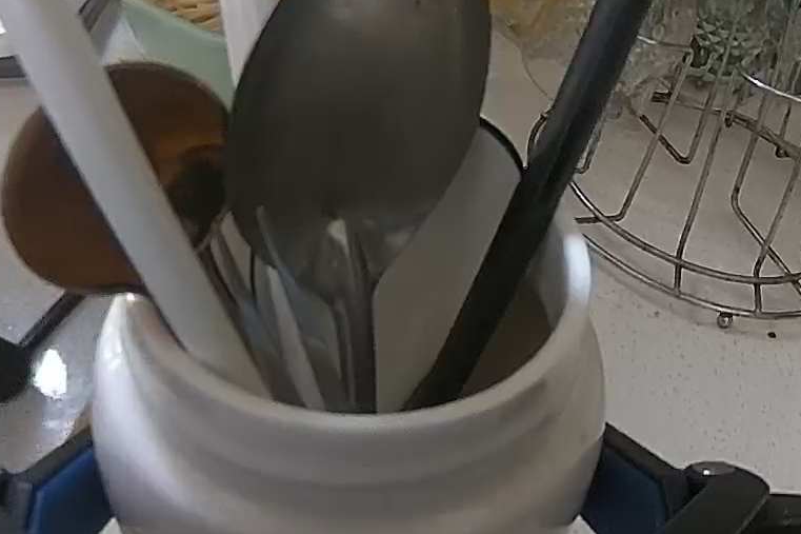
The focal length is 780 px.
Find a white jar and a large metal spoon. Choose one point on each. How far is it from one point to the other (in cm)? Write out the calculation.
White jar: pixel (266, 521), depth ~ 8.8 cm
Large metal spoon: pixel (360, 89), depth ~ 8.7 cm
Difference across the image ~ 5.2 cm
Depth difference = 8.8 - 8.7 = 0.1 cm
Total distance = sqrt(difference across the image**2 + depth difference**2) = sqrt(5.2**2 + 0.1**2) = 5.2 cm
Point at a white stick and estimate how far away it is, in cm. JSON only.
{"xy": [79, 107], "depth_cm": 7.2}
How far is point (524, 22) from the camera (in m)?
0.447
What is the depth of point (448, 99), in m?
0.089
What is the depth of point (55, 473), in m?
0.101
